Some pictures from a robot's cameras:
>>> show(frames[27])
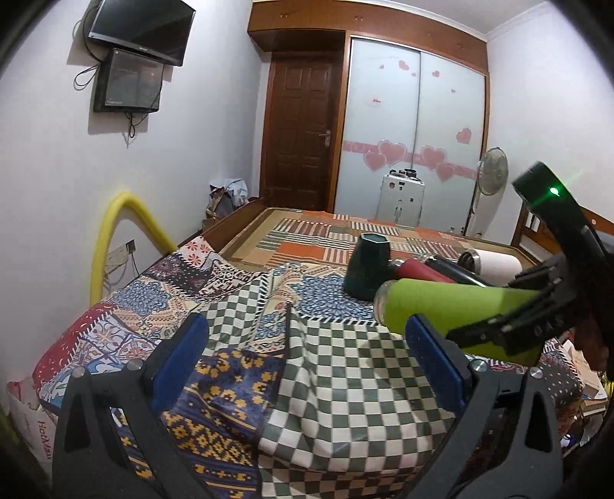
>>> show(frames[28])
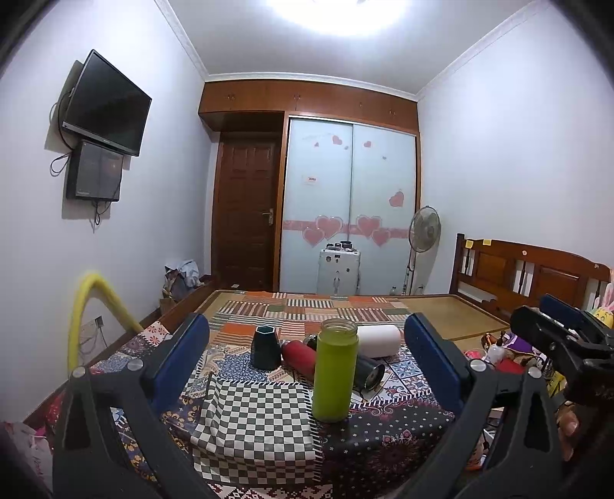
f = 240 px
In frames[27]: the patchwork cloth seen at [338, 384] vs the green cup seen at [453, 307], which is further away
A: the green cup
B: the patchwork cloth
B

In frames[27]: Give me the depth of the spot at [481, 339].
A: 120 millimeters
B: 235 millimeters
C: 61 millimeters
A

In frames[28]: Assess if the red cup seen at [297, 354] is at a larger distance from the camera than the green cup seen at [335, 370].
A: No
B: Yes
B

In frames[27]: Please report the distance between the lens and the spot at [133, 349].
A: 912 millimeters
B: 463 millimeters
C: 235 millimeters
C

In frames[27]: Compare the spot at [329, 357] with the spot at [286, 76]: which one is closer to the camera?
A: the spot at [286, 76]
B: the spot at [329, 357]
B

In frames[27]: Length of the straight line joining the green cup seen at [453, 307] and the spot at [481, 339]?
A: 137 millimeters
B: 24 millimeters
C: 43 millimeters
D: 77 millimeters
C

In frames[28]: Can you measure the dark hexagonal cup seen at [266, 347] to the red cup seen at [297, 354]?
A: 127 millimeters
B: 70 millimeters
B

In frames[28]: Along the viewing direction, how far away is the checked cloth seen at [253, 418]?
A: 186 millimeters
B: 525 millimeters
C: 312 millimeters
C

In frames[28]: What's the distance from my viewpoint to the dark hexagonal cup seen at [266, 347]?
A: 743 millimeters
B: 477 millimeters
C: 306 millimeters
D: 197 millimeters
B

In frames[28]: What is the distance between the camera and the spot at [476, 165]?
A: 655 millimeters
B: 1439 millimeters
B

